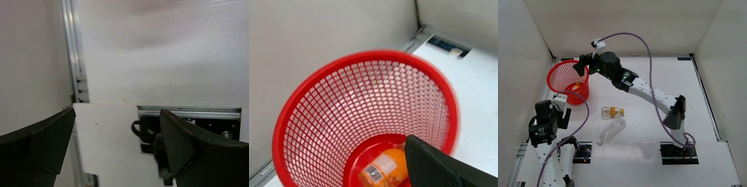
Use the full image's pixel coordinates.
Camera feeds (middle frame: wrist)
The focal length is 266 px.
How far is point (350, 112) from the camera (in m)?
0.51
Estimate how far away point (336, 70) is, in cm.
44.1
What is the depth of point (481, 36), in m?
0.61
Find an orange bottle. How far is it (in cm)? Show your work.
Pixel: (383, 174)
Edge pixels: (376, 157), (399, 184)
Span in pixels = sqrt((399 - 376)**2 + (184 - 157)**2) = 35 px
True span ~ 6.2 cm
Distance = focal length * true span / span in pixels = 266 * 6.2 / 35 = 47.1 cm
